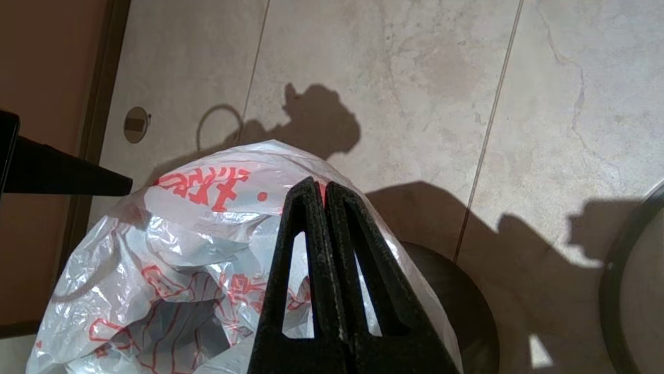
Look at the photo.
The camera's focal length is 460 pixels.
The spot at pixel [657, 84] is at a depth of 38.5 centimeters.
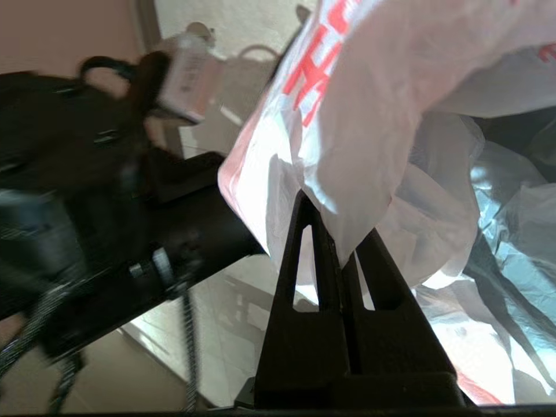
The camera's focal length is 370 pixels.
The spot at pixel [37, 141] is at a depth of 12.4 centimeters.
